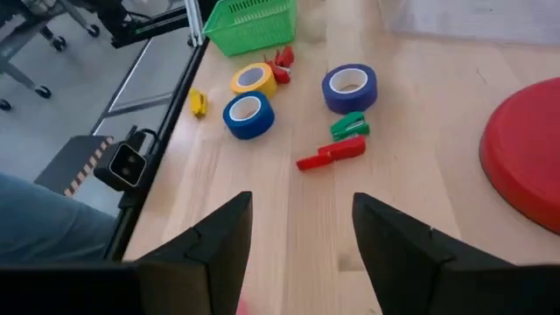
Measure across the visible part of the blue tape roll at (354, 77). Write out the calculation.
Physical size ≈ 5.7 cm
Opposite edges: (324, 93), (376, 83)
Size in pixels = √((376 − 324)² + (93 − 83)²) = 53 px
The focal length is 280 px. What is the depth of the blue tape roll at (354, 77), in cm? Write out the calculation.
Distance from the camera = focal length × physical size ÷ size in pixels = 280 × 5.7 ÷ 53 = 30.1 cm
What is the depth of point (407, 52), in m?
0.35
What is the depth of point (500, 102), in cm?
26.8
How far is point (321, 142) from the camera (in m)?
0.31
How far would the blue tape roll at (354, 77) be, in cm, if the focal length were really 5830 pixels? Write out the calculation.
Distance from the camera = focal length × physical size ÷ size in pixels = 5830 × 5.7 ÷ 53 = 627.0 cm
